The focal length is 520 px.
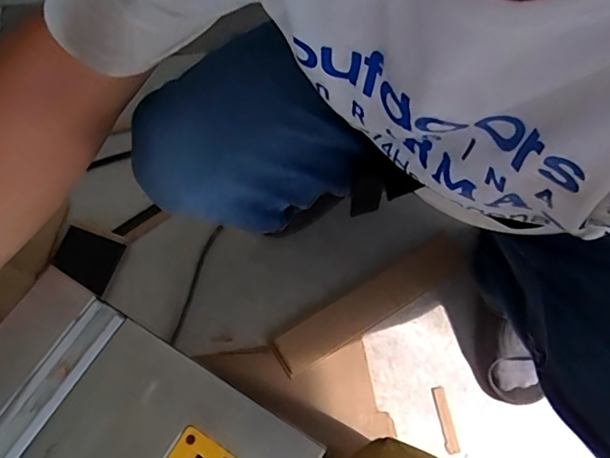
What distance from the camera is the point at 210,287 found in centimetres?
77.0

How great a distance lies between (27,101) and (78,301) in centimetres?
17.9

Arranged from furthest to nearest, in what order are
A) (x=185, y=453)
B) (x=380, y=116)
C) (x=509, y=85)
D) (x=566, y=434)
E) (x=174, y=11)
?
(x=566, y=434) > (x=185, y=453) > (x=380, y=116) > (x=174, y=11) > (x=509, y=85)

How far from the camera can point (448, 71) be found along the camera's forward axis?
251 millimetres

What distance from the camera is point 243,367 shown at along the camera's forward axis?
726 millimetres

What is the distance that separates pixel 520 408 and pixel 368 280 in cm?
27.6

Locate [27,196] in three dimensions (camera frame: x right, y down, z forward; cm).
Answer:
(-22.6, -2.6, 42.2)

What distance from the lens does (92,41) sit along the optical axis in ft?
1.131

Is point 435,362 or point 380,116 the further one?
point 435,362

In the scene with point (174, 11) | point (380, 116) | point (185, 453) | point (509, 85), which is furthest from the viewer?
point (185, 453)

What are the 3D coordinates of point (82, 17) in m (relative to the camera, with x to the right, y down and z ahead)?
(-0.145, -0.137, 0.337)

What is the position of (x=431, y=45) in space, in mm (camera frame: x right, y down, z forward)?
(60, -87, 249)

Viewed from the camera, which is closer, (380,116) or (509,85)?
(509,85)

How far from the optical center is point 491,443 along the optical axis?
72.7 centimetres

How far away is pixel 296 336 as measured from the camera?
2.478 ft

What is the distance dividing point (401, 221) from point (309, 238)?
15.1cm

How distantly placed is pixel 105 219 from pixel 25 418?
41.3 cm

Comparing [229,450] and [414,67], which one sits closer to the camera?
[414,67]

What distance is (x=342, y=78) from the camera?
0.350 metres

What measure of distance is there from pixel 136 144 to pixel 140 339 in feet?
0.567

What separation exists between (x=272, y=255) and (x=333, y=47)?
50.8 cm

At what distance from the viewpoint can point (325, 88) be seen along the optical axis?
0.372 metres

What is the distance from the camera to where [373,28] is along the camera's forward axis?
0.941ft
